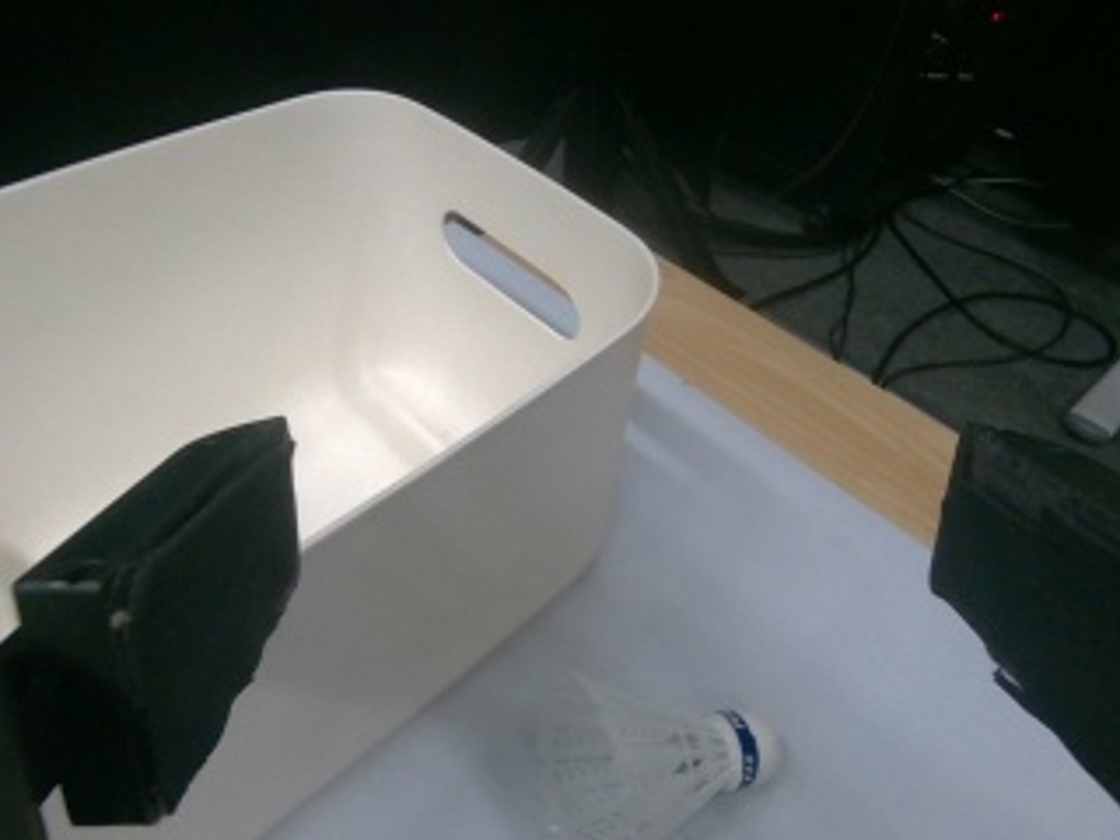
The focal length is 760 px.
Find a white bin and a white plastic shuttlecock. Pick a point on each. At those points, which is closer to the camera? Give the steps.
White bin: at (215, 281), depth ≈ 31.8 cm
White plastic shuttlecock: at (638, 761), depth ≈ 23.7 cm
Compare the depths: 23.7 < 31.8
Closer to the camera: white plastic shuttlecock
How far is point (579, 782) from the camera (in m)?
0.27
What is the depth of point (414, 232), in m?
0.33
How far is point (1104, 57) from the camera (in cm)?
133.0
